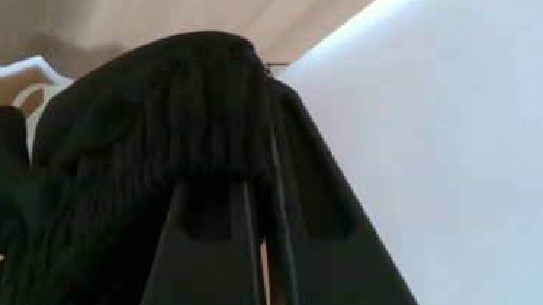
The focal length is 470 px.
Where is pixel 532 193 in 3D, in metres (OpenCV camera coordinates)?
(0.415, 0.064, 0.816)

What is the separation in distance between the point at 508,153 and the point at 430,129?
16.6 centimetres

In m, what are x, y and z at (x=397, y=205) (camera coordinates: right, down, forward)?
(0.263, 0.110, 1.054)

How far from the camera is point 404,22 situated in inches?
41.16

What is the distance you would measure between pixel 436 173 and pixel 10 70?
3.495 ft

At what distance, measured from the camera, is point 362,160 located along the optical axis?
1146 mm

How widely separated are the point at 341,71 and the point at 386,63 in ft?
0.493

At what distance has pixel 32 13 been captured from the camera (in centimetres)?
100.4

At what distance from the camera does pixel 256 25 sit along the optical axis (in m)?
1.155

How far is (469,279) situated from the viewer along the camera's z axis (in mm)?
906

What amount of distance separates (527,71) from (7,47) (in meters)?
1.135

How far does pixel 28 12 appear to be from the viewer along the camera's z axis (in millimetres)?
992

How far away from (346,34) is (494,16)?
0.398m

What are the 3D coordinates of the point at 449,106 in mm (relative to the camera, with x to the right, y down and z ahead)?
(339, -91, 949)

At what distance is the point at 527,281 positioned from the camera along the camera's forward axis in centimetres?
82.1

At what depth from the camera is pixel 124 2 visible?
98.2 centimetres

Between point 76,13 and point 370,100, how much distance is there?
0.710 metres

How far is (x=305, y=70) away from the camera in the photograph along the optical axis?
134.8cm
